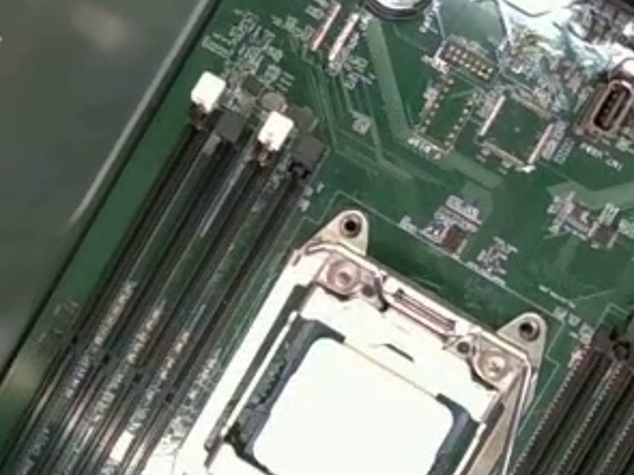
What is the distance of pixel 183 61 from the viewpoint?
0.236 metres

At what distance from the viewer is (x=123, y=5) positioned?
7.01 inches

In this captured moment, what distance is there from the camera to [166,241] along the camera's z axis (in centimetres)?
23.4

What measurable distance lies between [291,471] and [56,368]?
70 millimetres

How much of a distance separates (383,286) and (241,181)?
0.048 meters

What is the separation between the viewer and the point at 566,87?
0.758 feet

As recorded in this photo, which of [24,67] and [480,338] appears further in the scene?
[480,338]

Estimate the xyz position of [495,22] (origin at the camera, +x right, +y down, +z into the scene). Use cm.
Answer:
(4.9, -5.9, 23.1)

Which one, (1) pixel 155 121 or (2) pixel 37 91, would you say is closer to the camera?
(2) pixel 37 91

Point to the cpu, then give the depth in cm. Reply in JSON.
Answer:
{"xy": [351, 424], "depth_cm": 22.9}

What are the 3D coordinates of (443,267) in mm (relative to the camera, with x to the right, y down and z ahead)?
(35, 8, 234)

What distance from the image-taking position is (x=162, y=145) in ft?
0.772

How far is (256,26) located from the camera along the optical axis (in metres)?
0.234

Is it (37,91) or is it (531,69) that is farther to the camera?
(531,69)

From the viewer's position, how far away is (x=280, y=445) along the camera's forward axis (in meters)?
0.231

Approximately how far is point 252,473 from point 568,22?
14.9 cm

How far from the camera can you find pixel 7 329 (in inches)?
9.28

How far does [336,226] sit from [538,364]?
0.066m
